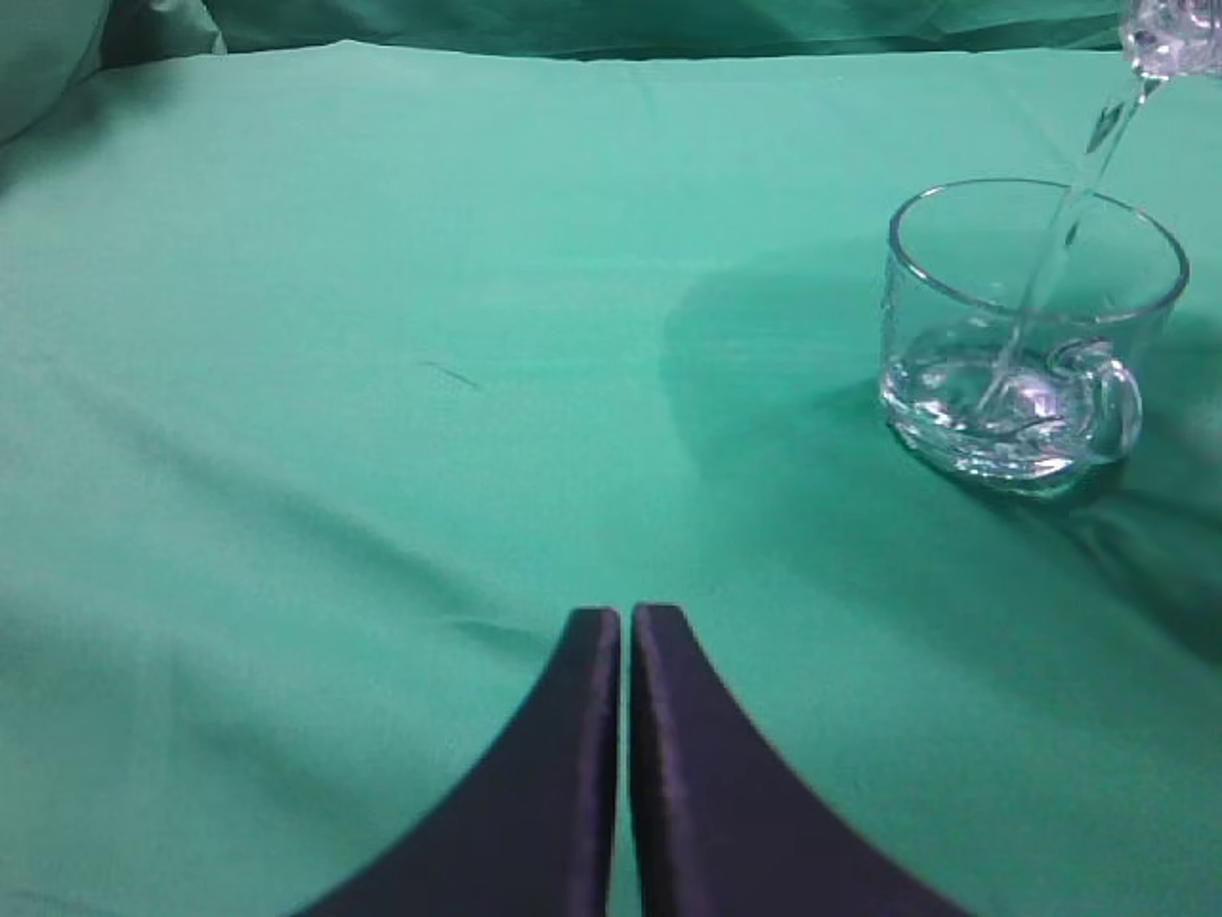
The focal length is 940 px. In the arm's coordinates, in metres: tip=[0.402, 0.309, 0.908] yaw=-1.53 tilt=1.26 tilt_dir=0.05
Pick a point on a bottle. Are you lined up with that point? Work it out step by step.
Bottle: at (1169, 37)
Where the gripper would land if lowered vertically: below the picture
Error right in the picture: about 0.139 m
Error up in the picture: about 0.176 m
Picture right, in the arm's axes = (cos(yaw), sin(yaw)) = (cos(-1.53), sin(-1.53)) = (0.041, -0.999)
Picture up, in the arm's axes = (-sin(yaw), cos(yaw)) = (0.999, 0.041)
Move = error right * picture right + error up * picture up = 0.139 * (0.041, -0.999) + 0.176 * (0.999, 0.041) = (0.182, -0.132) m
New position = tip + move = (0.402, 0.309) + (0.182, -0.132) = (0.584, 0.177) m
Distance to move = sqrt(0.182^2 + (-0.132)^2) = 0.225 m
Lined up (within 0.02 m)? 0.225 >= 0.02, so no
